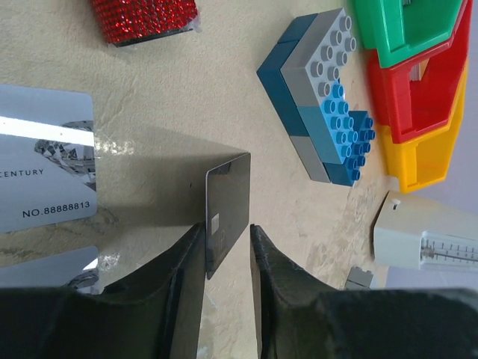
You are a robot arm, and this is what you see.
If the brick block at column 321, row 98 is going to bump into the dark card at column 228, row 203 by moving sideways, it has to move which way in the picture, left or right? left
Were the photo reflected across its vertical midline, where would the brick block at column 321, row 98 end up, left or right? left
